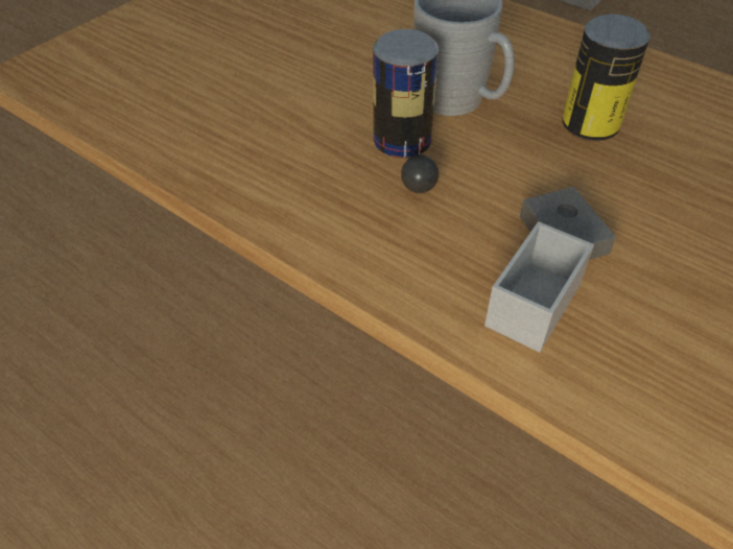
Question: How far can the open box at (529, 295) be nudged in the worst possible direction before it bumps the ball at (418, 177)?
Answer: 4.9 inches

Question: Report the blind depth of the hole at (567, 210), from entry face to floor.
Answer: 0.2 inches

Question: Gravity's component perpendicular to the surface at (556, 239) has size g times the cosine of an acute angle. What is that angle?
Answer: 90 degrees

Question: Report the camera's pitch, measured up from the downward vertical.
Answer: 41 degrees

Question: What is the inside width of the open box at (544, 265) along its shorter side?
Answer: 1.8 inches

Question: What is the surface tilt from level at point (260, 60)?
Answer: 0 degrees

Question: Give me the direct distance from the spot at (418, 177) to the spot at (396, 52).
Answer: 4.9 inches

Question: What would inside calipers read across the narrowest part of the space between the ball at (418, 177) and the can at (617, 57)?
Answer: 7.1 inches

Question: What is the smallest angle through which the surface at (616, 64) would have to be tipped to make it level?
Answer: 90 degrees

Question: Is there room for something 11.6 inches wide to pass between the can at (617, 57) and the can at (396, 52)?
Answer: nope

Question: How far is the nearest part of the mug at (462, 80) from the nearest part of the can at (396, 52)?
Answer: 1.1 inches

